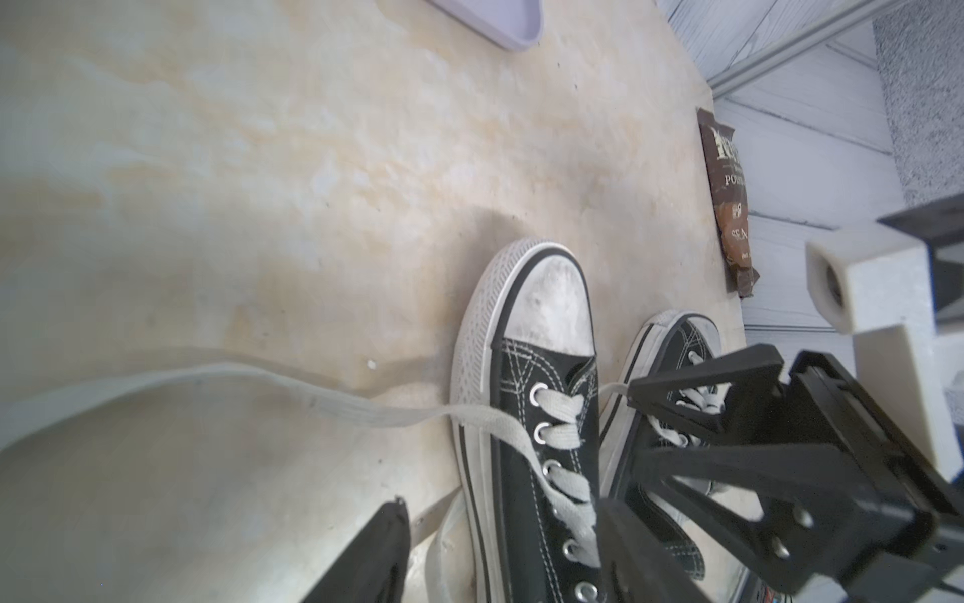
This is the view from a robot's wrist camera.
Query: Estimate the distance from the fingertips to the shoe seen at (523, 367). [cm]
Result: About 5.7 centimetres from the shoe seen at (523, 367).
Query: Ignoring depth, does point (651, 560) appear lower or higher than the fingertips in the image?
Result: In the image, point (651, 560) appears lower than the fingertips.
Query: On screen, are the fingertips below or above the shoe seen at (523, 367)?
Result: In the picture, the fingertips are below the shoe seen at (523, 367).
